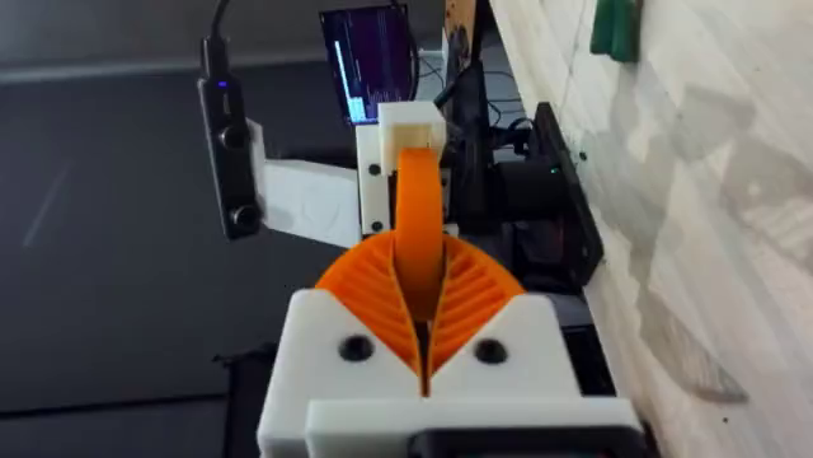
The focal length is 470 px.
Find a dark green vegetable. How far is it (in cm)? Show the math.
Position in the image: (615, 26)
Edge pixels: (593, 30), (640, 32)
Size in pixels = sqrt((640 - 593)^2 + (32 - 30)^2) = 47 px
Real size: about 3.1 cm
Distance = focal length * real size / size in pixels = 470 * 3.1 / 47 = 31.0 cm
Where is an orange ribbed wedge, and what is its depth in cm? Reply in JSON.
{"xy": [417, 235], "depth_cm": 18.3}
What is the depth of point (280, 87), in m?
3.42
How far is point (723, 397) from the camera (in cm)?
25.8
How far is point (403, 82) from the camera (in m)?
2.23
